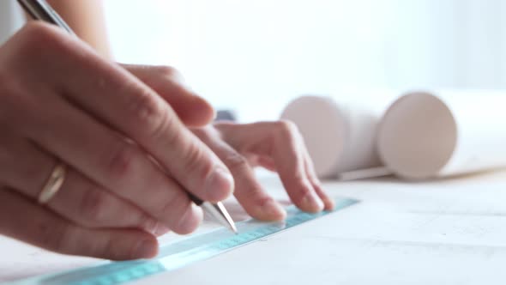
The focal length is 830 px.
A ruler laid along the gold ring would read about 0.02 m.
